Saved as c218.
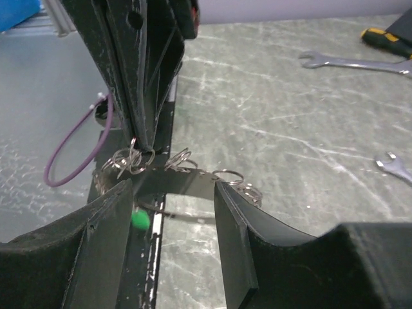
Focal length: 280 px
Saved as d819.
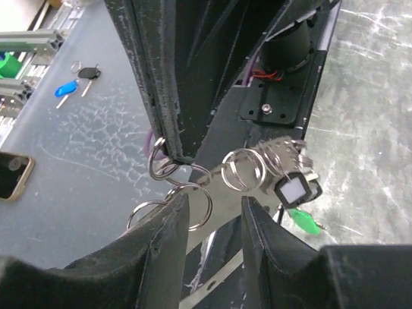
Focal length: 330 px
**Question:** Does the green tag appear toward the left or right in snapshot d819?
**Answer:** Right.

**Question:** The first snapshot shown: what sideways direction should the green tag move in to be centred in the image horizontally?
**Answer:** Right.

